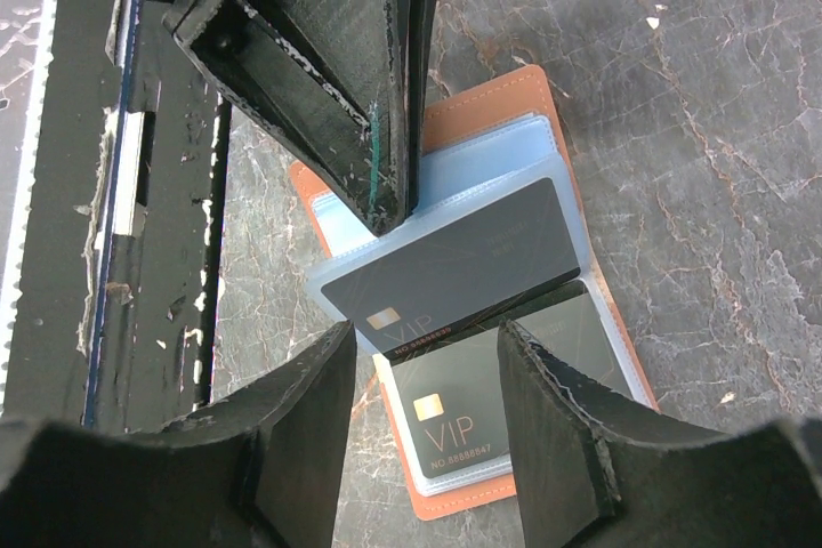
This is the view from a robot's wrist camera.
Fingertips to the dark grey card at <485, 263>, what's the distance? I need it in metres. Something like 0.04 m.
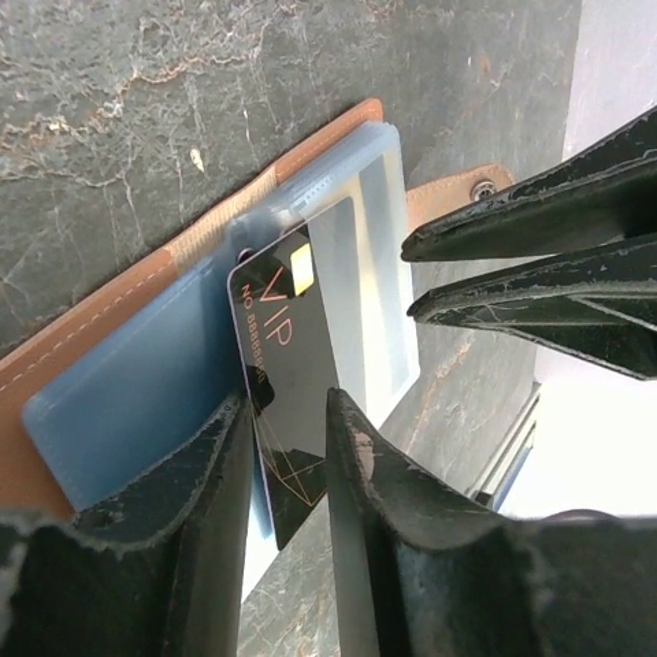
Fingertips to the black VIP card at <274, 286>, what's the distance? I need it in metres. Something like 0.03 m.
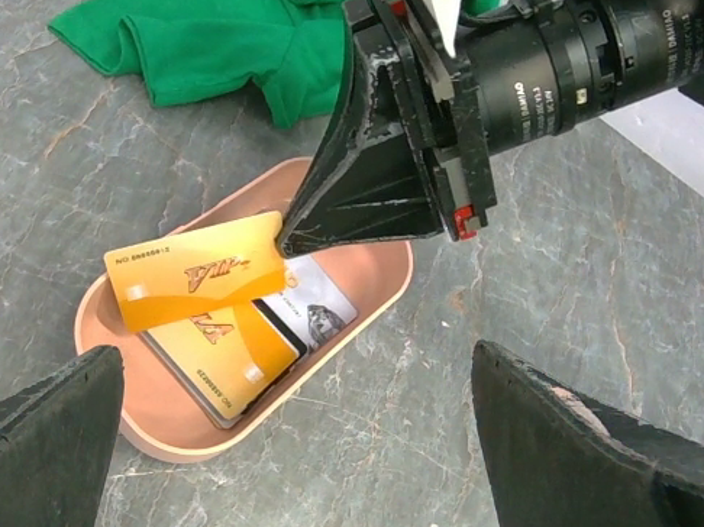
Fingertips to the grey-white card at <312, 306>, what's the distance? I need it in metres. Something like 0.22 m.
